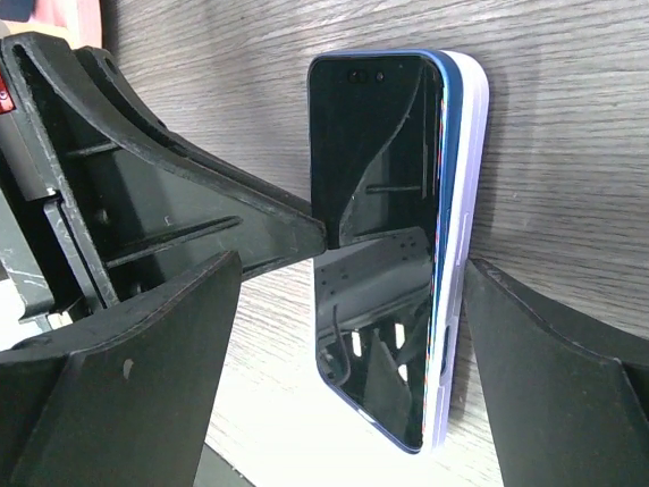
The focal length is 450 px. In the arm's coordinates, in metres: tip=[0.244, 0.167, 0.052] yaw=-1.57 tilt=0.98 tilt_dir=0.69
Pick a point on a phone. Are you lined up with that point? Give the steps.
Phone: at (398, 115)
Spot straight below the gripper: (379, 258)
Error right in the picture ~ 0.011 m
Error up in the picture ~ 0.050 m
Picture right, in the arm's axes = (cos(yaw), sin(yaw)) = (cos(-1.57), sin(-1.57)) = (0.001, -1.000)
Picture up, in the arm's axes = (-sin(yaw), cos(yaw)) = (1.000, 0.001)
Move = error right * picture right + error up * picture up = 0.011 * (0.001, -1.000) + 0.050 * (1.000, 0.001) = (0.050, -0.011) m
New position = tip + move = (0.244, 0.167) + (0.050, -0.011) = (0.294, 0.156) m
Length of the move = sqrt(0.050**2 + (-0.011)**2) = 0.051 m
Lined up (within 0.02 m)? 0.051 >= 0.02, so no
